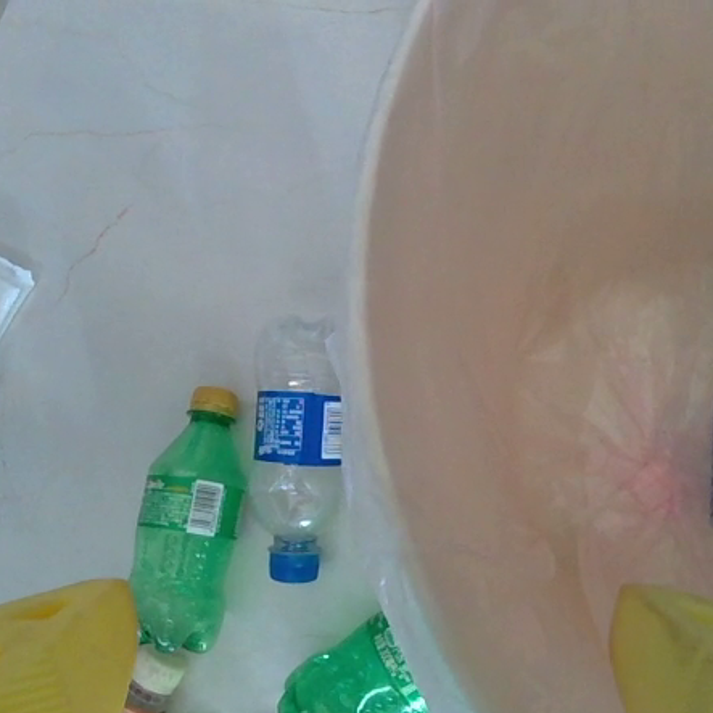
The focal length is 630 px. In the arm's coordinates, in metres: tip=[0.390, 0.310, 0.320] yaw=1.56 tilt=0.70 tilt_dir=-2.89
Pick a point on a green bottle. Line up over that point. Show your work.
Green bottle: pixel (195, 482)
Going straight down, the gripper lands at: (379, 609)
Gap right in the picture ~ -0.160 m
Gap up in the picture ~ 0.034 m
Picture right, in the arm's axes = (cos(yaw), sin(yaw)) = (cos(1.56), sin(1.56)) = (0.011, 1.000)
Picture up, in the arm's axes = (-sin(yaw), cos(yaw)) = (-1.000, 0.011)
Move = gap right * picture right + gap up * picture up = -0.160 * (0.011, 1.000) + 0.034 * (-1.000, 0.011) = (-0.036, -0.160) m
New position = tip + move = (0.390, 0.310) + (-0.036, -0.160) = (0.354, 0.150) m
Length of the move = sqrt((-0.036)**2 + (-0.160)**2) = 0.164 m
Lined up before moving (within 0.02 m)? 0.164 >= 0.02, so no
